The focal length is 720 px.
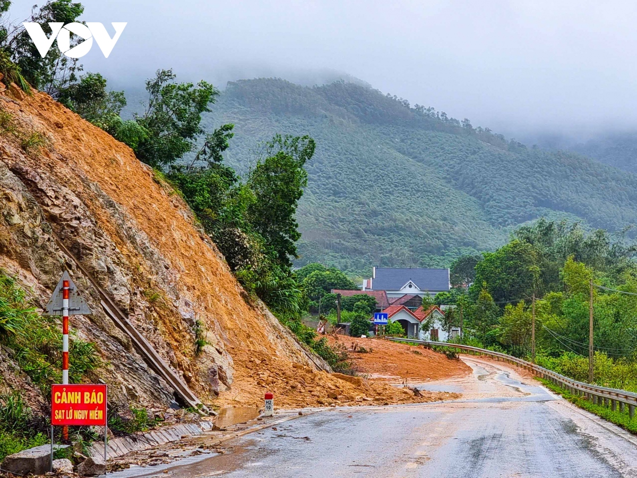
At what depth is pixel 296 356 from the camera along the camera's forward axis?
29.6 meters

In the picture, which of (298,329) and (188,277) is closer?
(188,277)

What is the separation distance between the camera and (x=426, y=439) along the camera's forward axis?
14086mm

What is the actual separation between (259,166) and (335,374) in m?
16.9

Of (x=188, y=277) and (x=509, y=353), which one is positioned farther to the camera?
(x=509, y=353)

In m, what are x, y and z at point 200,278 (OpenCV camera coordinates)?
(-4.18, 1.41, 25.61)

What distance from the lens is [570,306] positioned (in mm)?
66312

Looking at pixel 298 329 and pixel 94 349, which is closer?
pixel 94 349

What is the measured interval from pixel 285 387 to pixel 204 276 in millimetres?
5830

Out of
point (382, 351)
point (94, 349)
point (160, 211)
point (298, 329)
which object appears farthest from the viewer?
point (382, 351)

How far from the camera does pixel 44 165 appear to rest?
19.2 m

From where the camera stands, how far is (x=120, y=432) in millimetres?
11875

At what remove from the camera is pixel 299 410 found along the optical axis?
19.5 m

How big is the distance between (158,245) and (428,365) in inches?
1138

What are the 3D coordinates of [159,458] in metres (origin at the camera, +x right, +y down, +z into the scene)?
(-2.45, 3.39, 11.11)

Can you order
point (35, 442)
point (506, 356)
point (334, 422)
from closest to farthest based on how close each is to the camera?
point (35, 442), point (334, 422), point (506, 356)

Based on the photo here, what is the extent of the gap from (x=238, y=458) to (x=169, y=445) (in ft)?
5.84

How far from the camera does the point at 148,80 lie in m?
36.9

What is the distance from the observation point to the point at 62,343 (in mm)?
11820

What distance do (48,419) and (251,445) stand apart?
11.8ft

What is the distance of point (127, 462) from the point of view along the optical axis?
1067cm

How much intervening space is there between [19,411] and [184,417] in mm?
4722

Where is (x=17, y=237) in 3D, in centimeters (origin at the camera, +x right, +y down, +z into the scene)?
(-617, -3, 1478)
